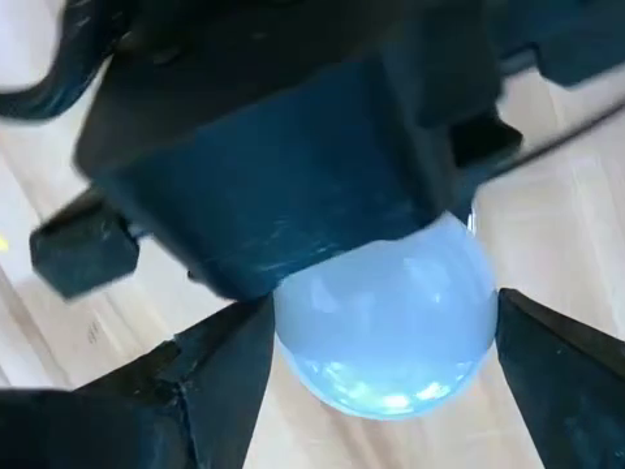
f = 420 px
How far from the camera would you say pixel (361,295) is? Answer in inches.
I'd say 3.8 inches.
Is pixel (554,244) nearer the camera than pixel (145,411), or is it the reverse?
Pixel (145,411) is nearer.
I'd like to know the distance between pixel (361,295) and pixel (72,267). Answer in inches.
Looks like 3.1 inches.
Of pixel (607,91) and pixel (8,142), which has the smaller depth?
Pixel (607,91) is nearer.
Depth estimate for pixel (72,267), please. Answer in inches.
That's 4.6 inches.
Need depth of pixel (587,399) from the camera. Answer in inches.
Its depth is about 2.6 inches.
